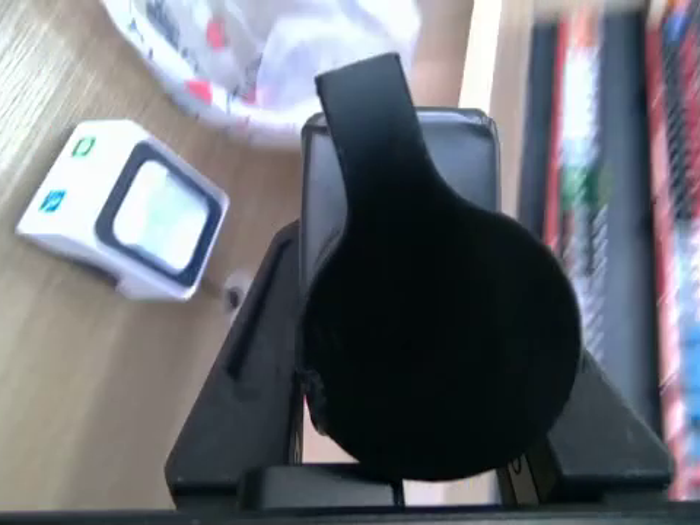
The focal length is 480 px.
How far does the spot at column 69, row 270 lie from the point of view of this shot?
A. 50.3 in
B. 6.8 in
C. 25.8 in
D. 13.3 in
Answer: D. 13.3 in
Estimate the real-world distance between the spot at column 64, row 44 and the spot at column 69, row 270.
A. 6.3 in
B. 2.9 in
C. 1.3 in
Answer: A. 6.3 in
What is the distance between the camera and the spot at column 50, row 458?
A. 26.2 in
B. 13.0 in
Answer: B. 13.0 in
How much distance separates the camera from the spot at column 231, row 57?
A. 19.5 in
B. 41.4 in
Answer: A. 19.5 in
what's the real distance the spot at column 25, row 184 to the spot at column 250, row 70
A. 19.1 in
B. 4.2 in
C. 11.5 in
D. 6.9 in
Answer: C. 11.5 in
